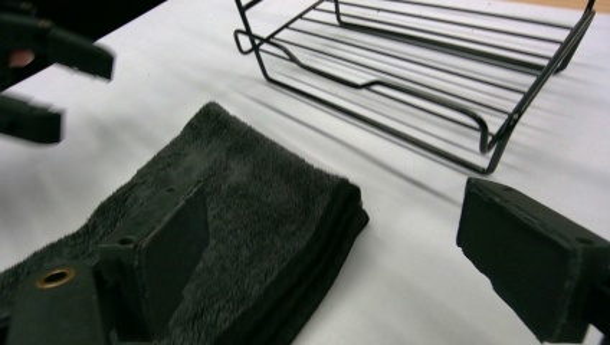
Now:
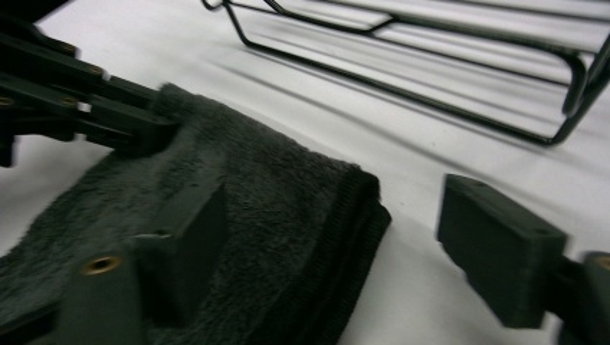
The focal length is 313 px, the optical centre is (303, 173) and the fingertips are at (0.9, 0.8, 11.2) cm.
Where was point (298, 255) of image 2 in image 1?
[298, 240]
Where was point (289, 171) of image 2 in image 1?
[299, 180]
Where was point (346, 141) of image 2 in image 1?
[341, 162]
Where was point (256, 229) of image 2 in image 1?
[273, 219]
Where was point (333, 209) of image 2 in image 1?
[327, 207]
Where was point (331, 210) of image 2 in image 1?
[326, 207]
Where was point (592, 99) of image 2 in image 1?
[504, 144]
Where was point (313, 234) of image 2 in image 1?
[313, 223]
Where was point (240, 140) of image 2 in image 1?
[263, 155]
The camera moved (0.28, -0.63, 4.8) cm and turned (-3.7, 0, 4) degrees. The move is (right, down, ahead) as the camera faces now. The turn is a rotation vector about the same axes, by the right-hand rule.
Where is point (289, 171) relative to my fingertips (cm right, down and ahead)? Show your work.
In image 1: (299, 180)
Lens distortion: small, but there's too little parallax to triangulate reliably
Estimated depth ≈ 11.1 cm
Right of the camera = (x - centre x) · depth / focal length = (289 - 303) · 11.1 / 313 = -0.5 cm
Down from the camera = (y - centre y) · depth / focal length = (171 - 173) · 11.1 / 313 = -0.1 cm
Offset = (right, down, depth) - fingertips = (-0.5, -0.1, 11.1) - (0.9, 0.8, 11.2) = (-1.4, -0.9, -0.1) cm
Would the fingertips close on that exact spot? yes
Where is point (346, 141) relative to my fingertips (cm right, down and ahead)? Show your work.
In image 1: (341, 162)
Lens distortion: small
With the camera's turn undone = (341, 162) rotated by (3.7, 0, -4) degrees = (340, 139)
Shift in x = 340 - 346 = -6 px, too small to triangulate
Estimated depth ≈ 15.7 cm
Right of the camera = (x - centre x) · depth / focal length = (346 - 303) · 15.7 / 313 = 2.2 cm
Down from the camera = (y - centre y) · depth / focal length = (141 - 173) · 15.7 / 313 = -1.6 cm
Offset = (right, down, depth) - fingertips = (2.2, -1.6, 15.7) - (0.9, 0.8, 11.2) = (1.3, -2.4, 4.5) cm
Would the fingertips close on that exact spot? no
